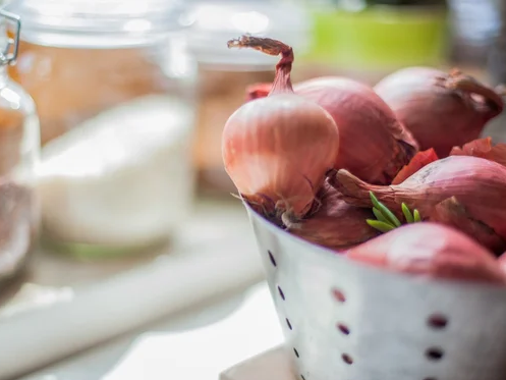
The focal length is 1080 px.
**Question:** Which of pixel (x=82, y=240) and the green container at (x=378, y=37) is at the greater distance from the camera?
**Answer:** The green container at (x=378, y=37)

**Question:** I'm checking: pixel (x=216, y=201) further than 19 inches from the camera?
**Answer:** Yes

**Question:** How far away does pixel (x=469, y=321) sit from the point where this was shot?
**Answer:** Roughly 20.3 inches

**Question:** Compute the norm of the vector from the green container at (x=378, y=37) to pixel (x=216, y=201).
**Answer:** Roughly 8.0 inches

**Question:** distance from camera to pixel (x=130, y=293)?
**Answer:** Roughly 30.6 inches

